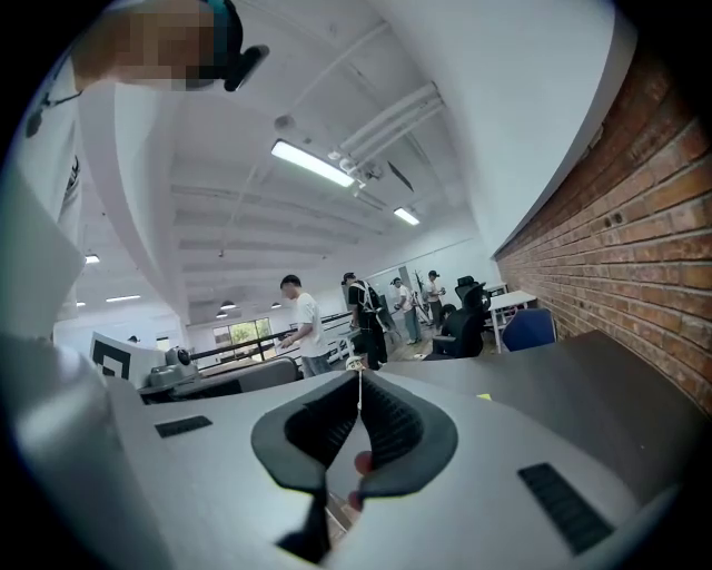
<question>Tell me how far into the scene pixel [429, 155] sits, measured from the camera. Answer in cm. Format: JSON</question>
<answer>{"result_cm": 238.7}</answer>
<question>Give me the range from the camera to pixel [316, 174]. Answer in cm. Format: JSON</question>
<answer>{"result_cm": 261.6}</answer>
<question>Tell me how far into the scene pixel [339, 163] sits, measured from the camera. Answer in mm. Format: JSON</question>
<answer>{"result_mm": 1951}</answer>
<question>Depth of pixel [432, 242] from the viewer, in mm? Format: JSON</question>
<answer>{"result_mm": 5295}</answer>
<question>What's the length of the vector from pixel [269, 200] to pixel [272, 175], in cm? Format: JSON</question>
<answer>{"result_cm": 58.0}</answer>
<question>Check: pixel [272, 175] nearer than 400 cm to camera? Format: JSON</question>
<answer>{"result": true}</answer>
